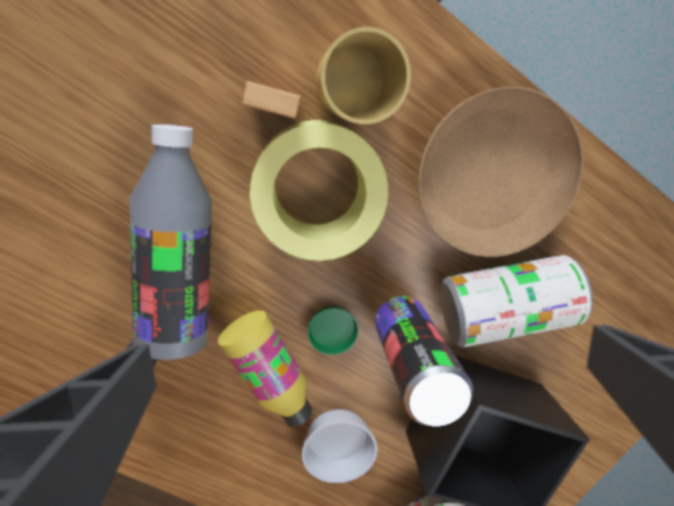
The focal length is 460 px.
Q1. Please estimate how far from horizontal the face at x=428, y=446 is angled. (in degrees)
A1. approx. 90 degrees

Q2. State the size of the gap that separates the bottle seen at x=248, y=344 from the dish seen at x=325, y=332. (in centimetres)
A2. approx. 2.1 centimeters

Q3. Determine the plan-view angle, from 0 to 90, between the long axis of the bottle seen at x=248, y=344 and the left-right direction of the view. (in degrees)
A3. approx. 64 degrees

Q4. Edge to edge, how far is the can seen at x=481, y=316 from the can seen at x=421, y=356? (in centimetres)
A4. approx. 1.6 centimeters

